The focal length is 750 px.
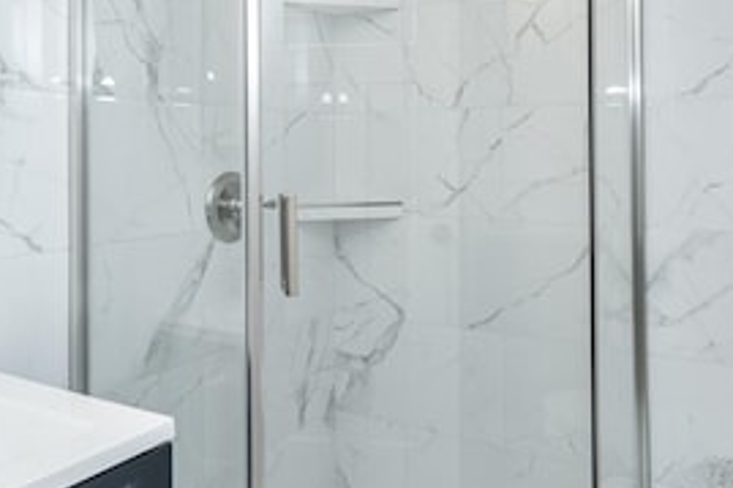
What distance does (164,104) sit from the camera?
1.36 m

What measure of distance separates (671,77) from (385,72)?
678 millimetres

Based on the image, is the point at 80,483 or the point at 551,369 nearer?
the point at 80,483

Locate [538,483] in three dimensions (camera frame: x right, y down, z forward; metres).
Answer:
(0.39, 0.53, 1.80)

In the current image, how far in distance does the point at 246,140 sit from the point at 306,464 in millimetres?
852

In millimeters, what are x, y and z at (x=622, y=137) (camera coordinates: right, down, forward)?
(595, -255, 1723)

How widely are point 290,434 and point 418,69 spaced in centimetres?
83

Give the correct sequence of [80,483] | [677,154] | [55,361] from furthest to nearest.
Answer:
[677,154]
[55,361]
[80,483]

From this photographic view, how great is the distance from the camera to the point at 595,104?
154cm

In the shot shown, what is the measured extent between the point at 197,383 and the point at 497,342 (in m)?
0.74

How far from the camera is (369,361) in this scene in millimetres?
1884

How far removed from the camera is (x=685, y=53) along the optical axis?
171 centimetres

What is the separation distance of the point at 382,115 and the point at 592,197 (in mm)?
491

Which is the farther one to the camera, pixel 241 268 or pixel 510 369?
pixel 510 369

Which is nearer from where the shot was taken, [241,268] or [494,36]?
[241,268]

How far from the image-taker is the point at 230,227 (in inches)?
49.1

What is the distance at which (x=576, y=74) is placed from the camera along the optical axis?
61.1 inches

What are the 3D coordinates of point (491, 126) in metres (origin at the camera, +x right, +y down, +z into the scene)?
(0.29, -0.28, 1.70)

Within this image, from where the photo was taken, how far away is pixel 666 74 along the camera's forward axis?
1.73 m

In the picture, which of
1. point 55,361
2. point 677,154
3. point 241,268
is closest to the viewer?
point 241,268

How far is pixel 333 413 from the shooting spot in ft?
6.03

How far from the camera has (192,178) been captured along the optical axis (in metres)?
1.32

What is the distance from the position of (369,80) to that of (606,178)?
561 mm
